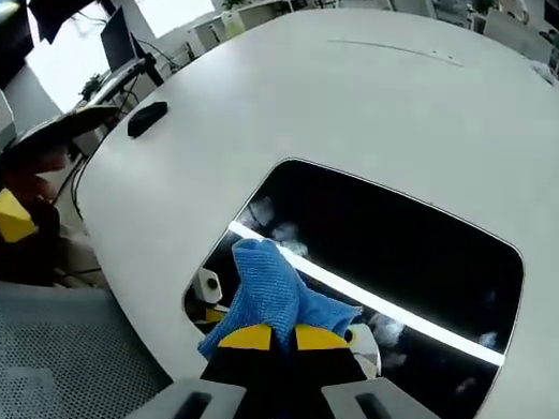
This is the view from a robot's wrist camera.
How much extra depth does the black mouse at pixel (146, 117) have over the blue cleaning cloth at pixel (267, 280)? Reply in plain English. Subtracting the depth of the blue cleaning cloth at pixel (267, 280) from that of the black mouse at pixel (146, 117) gives 10.8 inches.
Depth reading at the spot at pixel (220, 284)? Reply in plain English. From the viewpoint of this photo, the spot at pixel (220, 284) is 6.1 inches away.
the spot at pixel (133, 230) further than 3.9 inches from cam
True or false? true
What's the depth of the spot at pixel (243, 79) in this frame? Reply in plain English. Judging by eye, the spot at pixel (243, 79) is 14.3 inches from the camera.
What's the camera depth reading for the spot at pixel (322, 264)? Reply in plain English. Along the camera's viewing axis, the spot at pixel (322, 264) is 5.7 inches out.
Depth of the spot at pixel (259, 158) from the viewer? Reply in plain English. From the viewpoint of this photo, the spot at pixel (259, 158) is 8.8 inches away.
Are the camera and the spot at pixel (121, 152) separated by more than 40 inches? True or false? false
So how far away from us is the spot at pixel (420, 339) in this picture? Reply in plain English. Relative to the camera, the spot at pixel (420, 339) sits at a depth of 3.9 inches.
